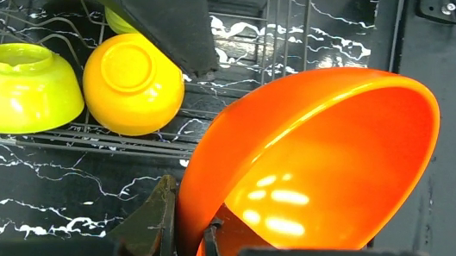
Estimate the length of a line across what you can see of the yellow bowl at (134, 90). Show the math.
Actual size ≈ 10.3 cm
Edges: (92, 53), (168, 122)
Size in pixels = √((168 - 92)² + (122 - 53)²) = 103 px
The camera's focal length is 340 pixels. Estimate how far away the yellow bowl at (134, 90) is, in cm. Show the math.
Depth = focal length × actual size / size in pixels = 340 × 10.3 / 103 = 34.0 cm
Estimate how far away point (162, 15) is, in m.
0.167
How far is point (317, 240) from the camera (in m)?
0.170
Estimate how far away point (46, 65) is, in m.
0.304
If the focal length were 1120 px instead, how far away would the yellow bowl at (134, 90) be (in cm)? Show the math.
Depth = focal length × actual size / size in pixels = 1120 × 10.3 / 103 = 112.0 cm
